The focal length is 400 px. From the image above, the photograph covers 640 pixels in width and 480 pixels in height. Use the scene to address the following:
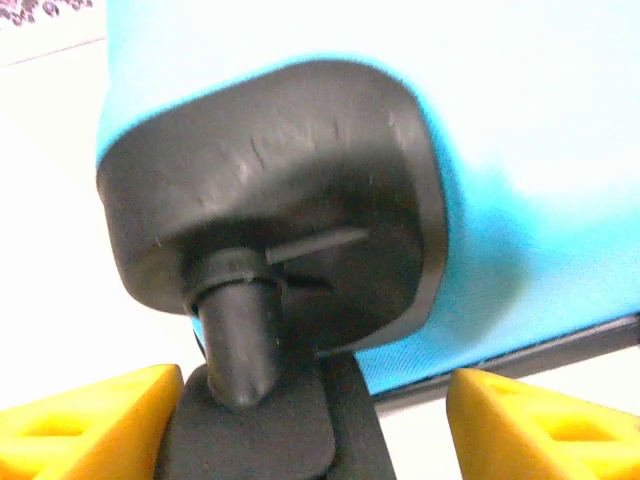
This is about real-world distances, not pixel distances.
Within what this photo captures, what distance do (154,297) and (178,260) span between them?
1.3 centimetres

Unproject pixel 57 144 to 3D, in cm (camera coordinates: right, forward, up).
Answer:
(-24.2, 36.7, 9.3)

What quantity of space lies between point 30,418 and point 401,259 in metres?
0.072

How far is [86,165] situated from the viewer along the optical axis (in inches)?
13.88

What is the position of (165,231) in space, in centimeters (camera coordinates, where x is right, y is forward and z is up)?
(-2.5, 6.8, 0.2)

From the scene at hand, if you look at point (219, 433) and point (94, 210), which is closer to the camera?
point (219, 433)

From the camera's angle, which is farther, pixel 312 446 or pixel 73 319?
pixel 73 319

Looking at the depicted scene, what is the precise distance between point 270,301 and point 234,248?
0.040 ft

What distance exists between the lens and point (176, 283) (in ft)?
0.253

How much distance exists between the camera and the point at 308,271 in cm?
7.9

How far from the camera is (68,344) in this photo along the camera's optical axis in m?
0.277

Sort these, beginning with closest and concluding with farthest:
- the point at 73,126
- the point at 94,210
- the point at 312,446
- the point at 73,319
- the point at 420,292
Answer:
the point at 312,446 → the point at 420,292 → the point at 73,319 → the point at 94,210 → the point at 73,126

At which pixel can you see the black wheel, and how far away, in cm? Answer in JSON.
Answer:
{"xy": [254, 399], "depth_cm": 6.9}

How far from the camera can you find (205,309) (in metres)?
0.073

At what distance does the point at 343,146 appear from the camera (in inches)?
2.67

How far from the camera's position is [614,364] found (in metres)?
0.242

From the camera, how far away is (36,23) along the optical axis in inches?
15.85
